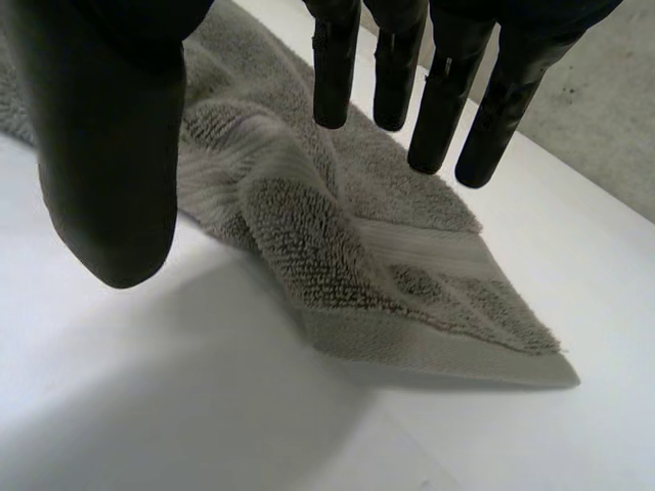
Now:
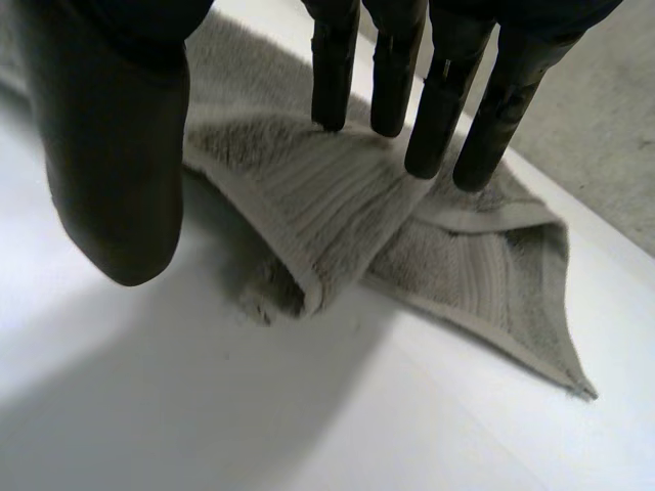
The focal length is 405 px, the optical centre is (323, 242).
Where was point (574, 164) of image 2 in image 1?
[654, 186]
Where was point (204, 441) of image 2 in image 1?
out of view
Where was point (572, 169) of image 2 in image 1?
[651, 192]
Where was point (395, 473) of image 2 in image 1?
out of view
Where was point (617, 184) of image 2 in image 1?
out of view
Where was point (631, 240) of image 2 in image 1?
out of view
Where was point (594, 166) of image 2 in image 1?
out of view
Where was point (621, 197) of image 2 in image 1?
out of view
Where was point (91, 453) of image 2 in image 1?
out of view
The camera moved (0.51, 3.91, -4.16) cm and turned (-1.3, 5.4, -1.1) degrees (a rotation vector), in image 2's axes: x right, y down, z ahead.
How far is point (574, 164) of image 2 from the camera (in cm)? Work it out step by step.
Same point in image 1: (654, 186)
Lens distortion: small
Corrected for the turn = (654, 186) rotated by (1.3, -5.4, 1.1) degrees = (597, 186)
Shift in x = 597 - 574 = 23 px
Pixels from centre = 597 - 323 = 274 px
Depth = (focal length * move right - pixels from centre * move ahead) / shift = (405 * 0.51 - 274 * (-4.16)) / 23 = (206.55 - (-1139.84)) / 23 = 1346.39 / 23 = 58.5 cm
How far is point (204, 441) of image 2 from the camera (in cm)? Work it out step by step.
Same point in image 1: out of view, so can't triangulate
Estimated depth ≈ 12.6 cm
